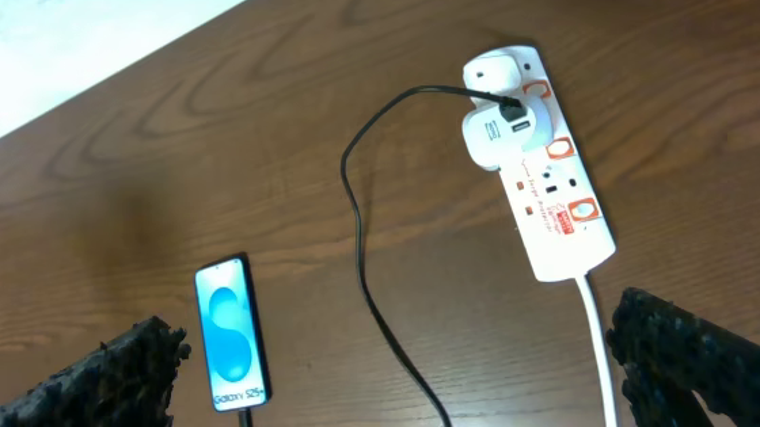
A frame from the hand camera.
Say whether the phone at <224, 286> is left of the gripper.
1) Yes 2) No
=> 1) Yes
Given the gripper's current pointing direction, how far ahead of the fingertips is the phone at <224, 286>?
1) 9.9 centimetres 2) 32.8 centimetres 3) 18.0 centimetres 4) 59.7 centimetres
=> 2) 32.8 centimetres
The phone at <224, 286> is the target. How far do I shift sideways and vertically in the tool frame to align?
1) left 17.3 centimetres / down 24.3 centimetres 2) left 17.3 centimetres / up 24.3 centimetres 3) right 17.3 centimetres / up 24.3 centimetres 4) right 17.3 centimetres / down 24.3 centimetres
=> 1) left 17.3 centimetres / down 24.3 centimetres
